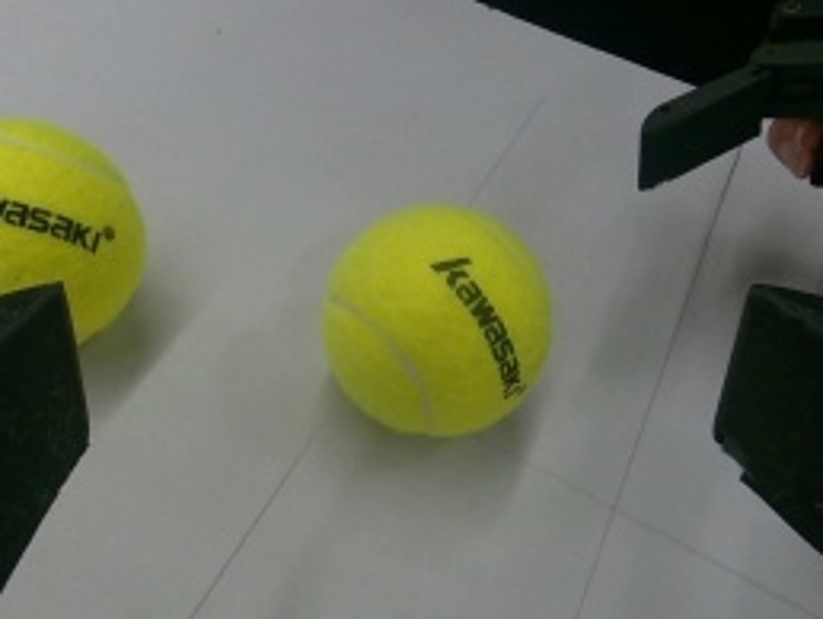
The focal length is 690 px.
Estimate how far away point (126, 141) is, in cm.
28.1
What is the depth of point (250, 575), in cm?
19.1
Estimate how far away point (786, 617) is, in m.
0.203
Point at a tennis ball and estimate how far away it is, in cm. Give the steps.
Location: (438, 295)
Edges: (437, 205), (437, 435)
Size in the image = 435 - 205 = 230 px
Real size ≈ 6.3 cm
Distance from the camera = focal length × real size / size in the image = 690 × 6.3 / 230 = 18.9 cm
